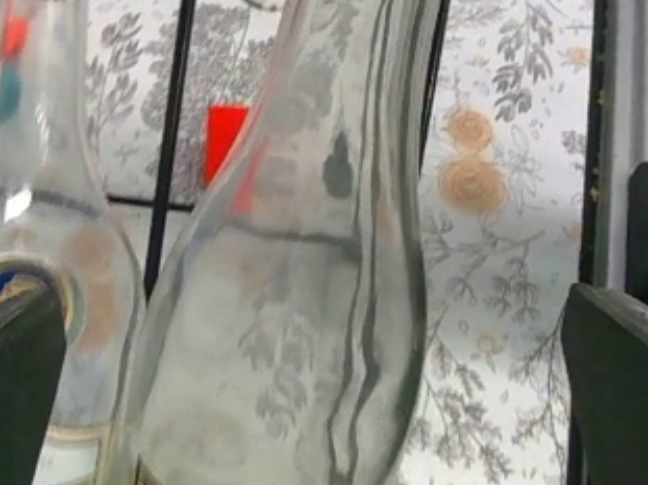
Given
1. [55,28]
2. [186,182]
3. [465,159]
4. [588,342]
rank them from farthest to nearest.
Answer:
[465,159]
[186,182]
[55,28]
[588,342]

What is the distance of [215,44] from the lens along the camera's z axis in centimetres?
52.7

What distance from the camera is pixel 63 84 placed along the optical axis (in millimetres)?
270

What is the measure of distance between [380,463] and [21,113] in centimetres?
14.5

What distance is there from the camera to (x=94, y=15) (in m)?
0.525

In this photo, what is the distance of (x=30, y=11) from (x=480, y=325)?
0.912 ft

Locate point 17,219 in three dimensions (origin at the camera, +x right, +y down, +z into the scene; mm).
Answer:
(-88, -7, 257)

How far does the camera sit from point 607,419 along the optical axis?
131 mm

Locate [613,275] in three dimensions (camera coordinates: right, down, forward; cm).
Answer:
(15.4, 1.7, 47.8)

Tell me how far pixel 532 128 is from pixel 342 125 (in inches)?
13.92

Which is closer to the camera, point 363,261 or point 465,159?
point 363,261

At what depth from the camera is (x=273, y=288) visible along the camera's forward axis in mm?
220

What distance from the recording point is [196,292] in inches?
9.11

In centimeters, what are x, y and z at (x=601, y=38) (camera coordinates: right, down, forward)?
(18.8, -13.9, 60.0)

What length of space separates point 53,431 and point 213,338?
6.6 cm

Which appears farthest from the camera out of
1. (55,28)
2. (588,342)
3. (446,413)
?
(446,413)

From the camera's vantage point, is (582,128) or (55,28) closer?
(55,28)

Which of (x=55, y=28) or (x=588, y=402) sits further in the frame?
(x=55, y=28)

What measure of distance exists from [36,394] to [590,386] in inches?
3.32

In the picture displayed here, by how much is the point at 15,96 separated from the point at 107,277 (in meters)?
0.060

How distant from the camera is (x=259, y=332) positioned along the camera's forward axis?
0.225 meters

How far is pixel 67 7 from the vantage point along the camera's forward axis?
263 mm

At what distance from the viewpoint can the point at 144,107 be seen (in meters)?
0.496
